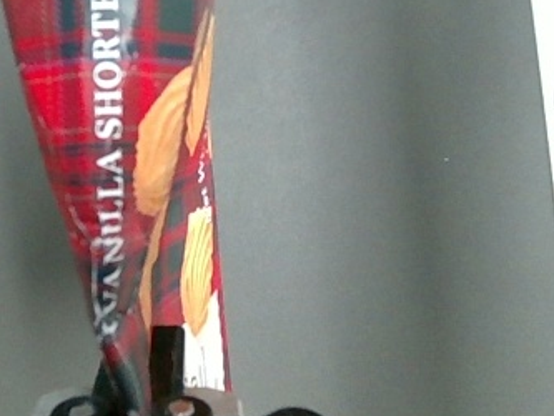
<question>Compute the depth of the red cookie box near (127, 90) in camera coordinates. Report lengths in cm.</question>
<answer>approx. 10.2 cm</answer>
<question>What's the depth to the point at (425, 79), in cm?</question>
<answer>approx. 56.5 cm</answer>
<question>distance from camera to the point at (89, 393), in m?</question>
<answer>approx. 0.125 m</answer>
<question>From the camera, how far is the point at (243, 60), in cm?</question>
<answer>approx. 53.5 cm</answer>
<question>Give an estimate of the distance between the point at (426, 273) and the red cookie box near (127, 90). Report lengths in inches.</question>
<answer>approx. 20.1 in</answer>
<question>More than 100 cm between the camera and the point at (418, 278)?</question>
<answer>no</answer>
